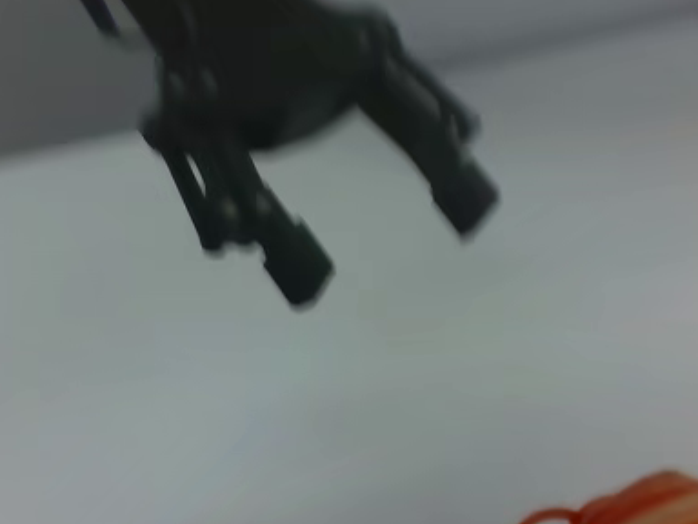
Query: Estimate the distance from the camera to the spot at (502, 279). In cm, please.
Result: 56.4
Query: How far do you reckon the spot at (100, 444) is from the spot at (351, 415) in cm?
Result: 11.5
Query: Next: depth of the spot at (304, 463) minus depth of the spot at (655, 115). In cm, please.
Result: -22.2
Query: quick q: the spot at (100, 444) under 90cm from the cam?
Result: yes
